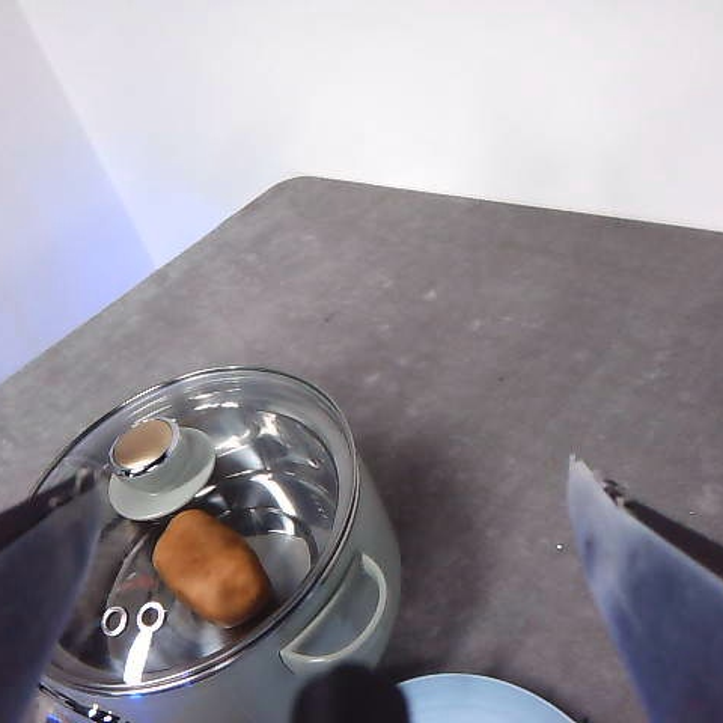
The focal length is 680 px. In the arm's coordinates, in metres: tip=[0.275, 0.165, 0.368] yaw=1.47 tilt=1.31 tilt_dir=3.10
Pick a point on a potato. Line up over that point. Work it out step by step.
Potato: pixel (211, 567)
Where the gripper would land: below the picture
Gap right in the picture ≈ -0.136 m
Gap up in the picture ≈ 0.184 m
Picture right, in the arm's axes = (cos(yaw), sin(yaw)) = (cos(1.47), sin(1.47)) = (0.101, 0.995)
Picture up, in the arm's axes = (-sin(yaw), cos(yaw)) = (-0.995, 0.101)
Move = gap right · picture right + gap up · picture up = -0.136 · (0.101, 0.995) + 0.184 · (-0.995, 0.101) = (-0.197, -0.117) m
Target = tip + move = (0.275, 0.165) + (-0.197, -0.117) = (0.078, 0.048) m
Length of the move = √((-0.197)² + (-0.117)²) = 0.229 m
Lined up already (within 0.02 m)? 0.229 ≥ 0.02, so no
